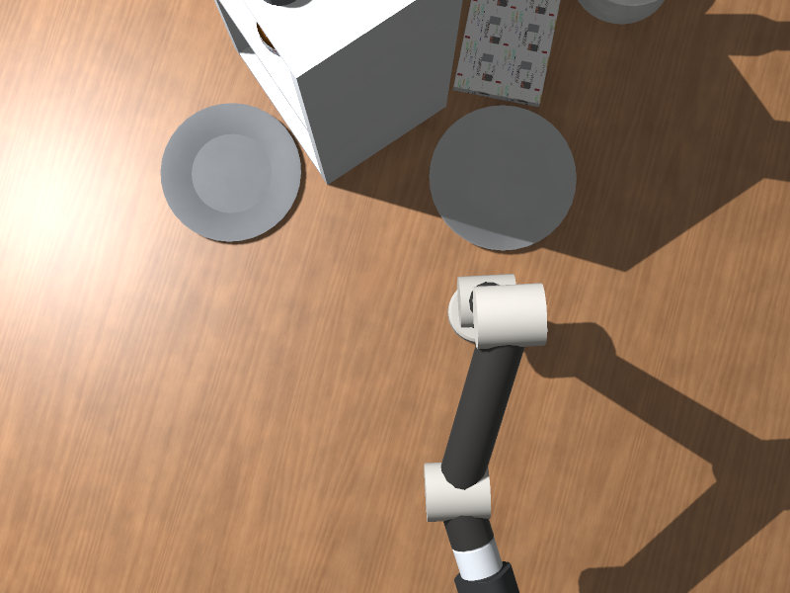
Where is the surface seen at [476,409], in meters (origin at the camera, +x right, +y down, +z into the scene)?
(0.097, 0.135, 1.464)

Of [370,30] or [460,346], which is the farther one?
[460,346]

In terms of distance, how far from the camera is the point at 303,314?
6.389 ft

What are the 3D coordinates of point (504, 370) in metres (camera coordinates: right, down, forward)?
(0.127, 0.086, 1.437)

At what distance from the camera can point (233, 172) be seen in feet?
6.453

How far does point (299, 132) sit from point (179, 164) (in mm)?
199

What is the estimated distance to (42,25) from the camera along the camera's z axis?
199.6cm

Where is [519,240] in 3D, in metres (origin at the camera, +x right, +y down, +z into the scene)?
(0.197, -0.088, 1.942)

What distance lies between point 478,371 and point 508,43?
0.723m

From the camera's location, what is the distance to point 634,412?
1.931m

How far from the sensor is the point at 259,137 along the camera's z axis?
1970 millimetres

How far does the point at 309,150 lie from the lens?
1958 mm

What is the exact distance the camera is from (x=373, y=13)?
1366 mm

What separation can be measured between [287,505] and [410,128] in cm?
62.6

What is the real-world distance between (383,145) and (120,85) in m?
0.437

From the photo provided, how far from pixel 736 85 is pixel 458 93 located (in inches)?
17.63

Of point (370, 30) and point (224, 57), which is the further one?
point (224, 57)

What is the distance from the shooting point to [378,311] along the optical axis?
194.8cm

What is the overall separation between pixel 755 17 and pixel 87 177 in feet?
3.642

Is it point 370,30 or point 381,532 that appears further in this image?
point 381,532

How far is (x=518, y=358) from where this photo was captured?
144.1 cm
